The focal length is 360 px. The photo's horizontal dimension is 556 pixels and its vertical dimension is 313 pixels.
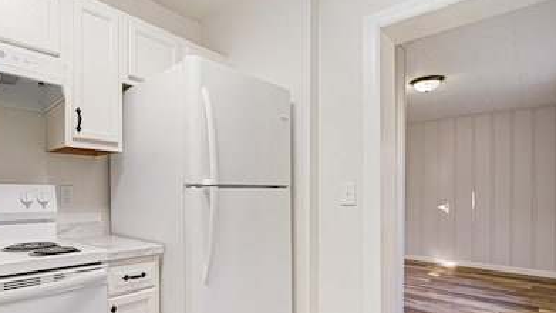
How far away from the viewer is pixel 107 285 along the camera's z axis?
52.6 inches

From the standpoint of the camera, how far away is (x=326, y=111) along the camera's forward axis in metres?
2.21

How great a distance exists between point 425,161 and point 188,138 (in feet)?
19.0

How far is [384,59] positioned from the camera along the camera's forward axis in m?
2.12

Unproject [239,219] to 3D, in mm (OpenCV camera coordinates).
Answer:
(-202, 318, 1745)

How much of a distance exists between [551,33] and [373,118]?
2.06 meters

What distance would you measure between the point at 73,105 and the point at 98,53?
0.32 meters

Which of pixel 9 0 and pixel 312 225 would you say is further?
pixel 312 225

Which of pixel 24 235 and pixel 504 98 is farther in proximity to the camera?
pixel 504 98

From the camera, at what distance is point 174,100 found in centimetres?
162

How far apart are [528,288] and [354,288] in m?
3.90

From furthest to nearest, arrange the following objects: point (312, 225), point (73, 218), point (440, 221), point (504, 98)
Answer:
point (440, 221)
point (504, 98)
point (312, 225)
point (73, 218)

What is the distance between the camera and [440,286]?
471 cm

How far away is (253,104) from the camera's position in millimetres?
1877

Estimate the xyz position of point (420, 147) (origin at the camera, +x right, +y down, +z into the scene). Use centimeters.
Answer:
(232, -12, 669)

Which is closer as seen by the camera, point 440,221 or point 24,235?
point 24,235

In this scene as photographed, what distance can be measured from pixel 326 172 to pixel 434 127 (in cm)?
497

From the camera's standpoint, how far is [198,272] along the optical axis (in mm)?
1518

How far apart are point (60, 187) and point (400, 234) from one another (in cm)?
267

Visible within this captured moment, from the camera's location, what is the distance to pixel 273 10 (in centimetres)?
237

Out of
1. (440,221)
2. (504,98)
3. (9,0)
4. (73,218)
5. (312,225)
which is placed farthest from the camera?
(440,221)

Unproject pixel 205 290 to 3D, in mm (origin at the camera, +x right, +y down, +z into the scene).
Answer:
(-333, 609, 1535)

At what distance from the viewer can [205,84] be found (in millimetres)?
1608
